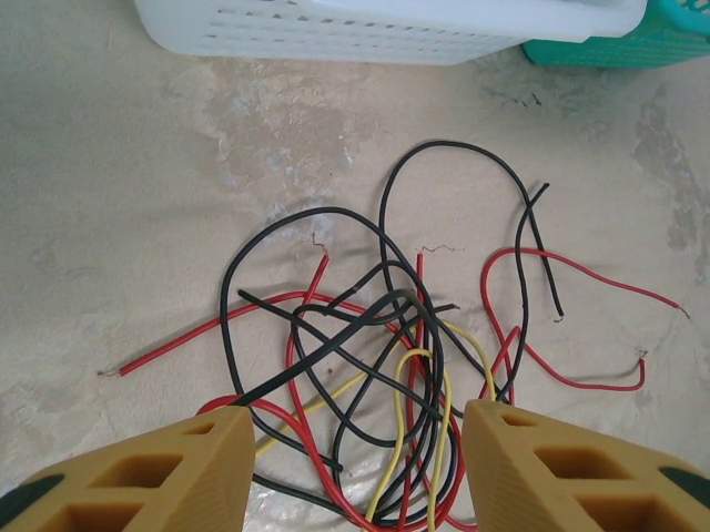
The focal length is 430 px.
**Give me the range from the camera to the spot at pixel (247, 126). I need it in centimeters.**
21.9 cm

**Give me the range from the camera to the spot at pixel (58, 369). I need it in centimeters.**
16.8 cm

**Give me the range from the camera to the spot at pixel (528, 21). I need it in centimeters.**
17.3 cm

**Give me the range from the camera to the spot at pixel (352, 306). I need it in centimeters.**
22.9 cm

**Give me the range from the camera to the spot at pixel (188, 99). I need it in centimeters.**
20.6 cm

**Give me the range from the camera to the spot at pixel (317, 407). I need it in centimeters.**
21.5 cm

